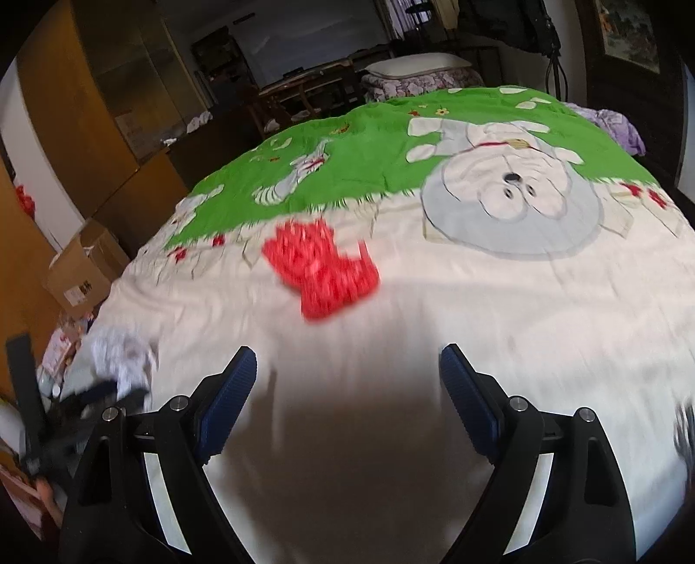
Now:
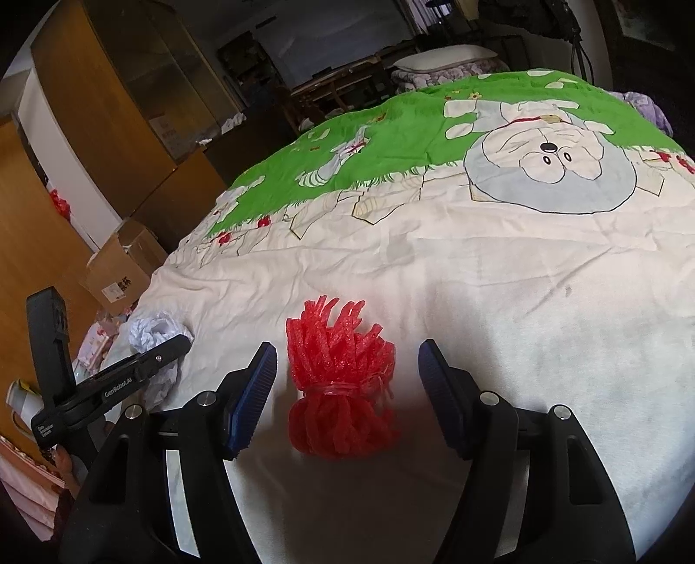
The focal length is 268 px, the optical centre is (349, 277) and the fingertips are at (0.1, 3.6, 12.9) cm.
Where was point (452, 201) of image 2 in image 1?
[404, 238]
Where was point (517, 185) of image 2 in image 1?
[473, 221]
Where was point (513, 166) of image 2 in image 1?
[471, 199]
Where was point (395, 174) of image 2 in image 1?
[350, 200]
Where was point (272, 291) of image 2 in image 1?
[223, 323]
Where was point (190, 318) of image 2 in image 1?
[148, 339]
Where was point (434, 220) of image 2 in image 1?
[382, 259]
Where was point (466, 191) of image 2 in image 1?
[420, 226]
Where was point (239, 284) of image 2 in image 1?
[192, 310]
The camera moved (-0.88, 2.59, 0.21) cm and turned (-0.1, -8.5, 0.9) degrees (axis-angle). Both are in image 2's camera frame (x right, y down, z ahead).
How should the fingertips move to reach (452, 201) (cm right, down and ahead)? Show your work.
Match in image 1: (404, 238)
Lens distortion: too large to triangulate
Estimated depth: about 17.8 cm
Right of the camera: about 7.5 cm
Down from the camera: about -5.5 cm
Offset = (right, down, depth) - fingertips = (7.5, -5.5, 17.8) - (0.1, 3.6, 12.9) = (7.4, -9.1, 4.9) cm
Would the fingertips close on that exact spot? no
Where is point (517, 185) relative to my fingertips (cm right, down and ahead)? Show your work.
Match in image 1: (473, 221)
Lens distortion: too large to triangulate
Estimated depth: about 16.1 cm
Right of the camera: about 12.4 cm
Down from the camera: about -6.8 cm
Offset = (right, down, depth) - fingertips = (12.4, -6.8, 16.1) - (0.1, 3.6, 12.9) = (12.3, -10.4, 3.2) cm
Would the fingertips close on that exact spot? no
